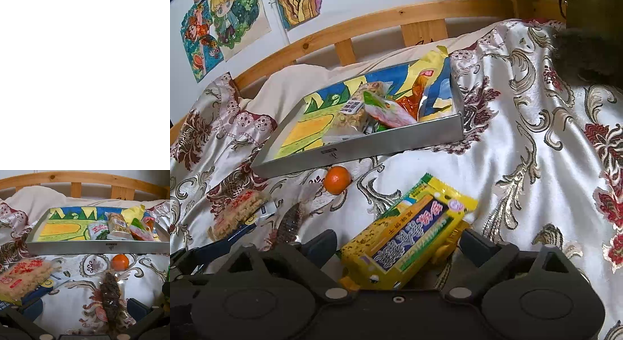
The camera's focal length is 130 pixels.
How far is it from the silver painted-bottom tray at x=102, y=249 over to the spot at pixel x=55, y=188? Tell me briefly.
Straight line: 43.0 centimetres.

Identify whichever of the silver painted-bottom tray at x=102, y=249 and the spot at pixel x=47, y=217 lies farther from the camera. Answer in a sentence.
The spot at pixel x=47, y=217 is the more distant one.

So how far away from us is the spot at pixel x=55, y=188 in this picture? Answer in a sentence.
The depth is 54.0 centimetres.

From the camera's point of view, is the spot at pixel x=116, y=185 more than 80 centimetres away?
no

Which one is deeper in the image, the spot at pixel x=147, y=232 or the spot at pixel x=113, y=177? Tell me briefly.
The spot at pixel x=113, y=177.

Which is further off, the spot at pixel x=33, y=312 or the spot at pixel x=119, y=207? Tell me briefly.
The spot at pixel x=119, y=207, by depth.

